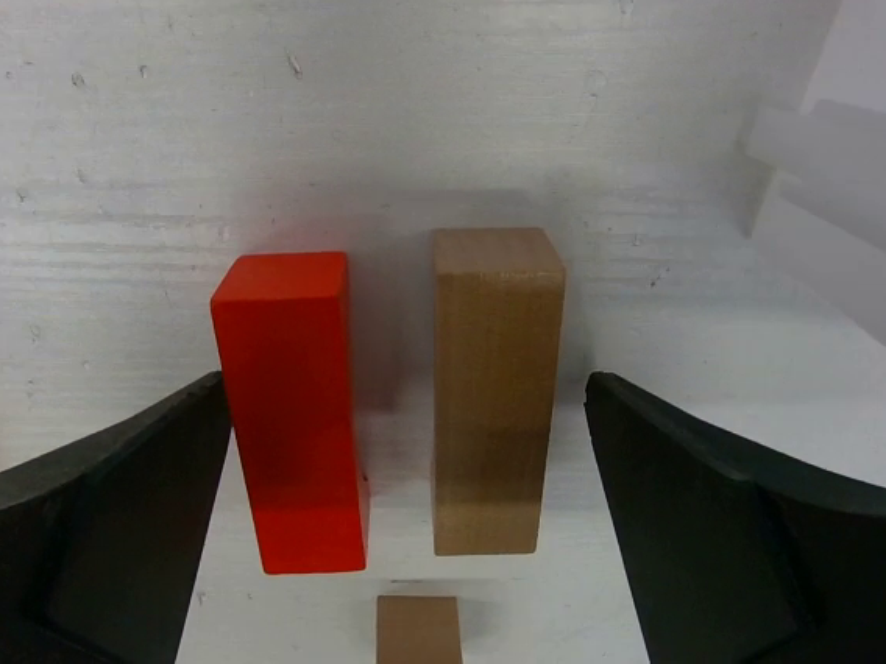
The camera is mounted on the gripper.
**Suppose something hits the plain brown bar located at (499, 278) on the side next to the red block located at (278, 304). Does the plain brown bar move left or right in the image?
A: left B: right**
B

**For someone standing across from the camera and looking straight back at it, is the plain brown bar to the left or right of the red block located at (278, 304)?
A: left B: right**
A

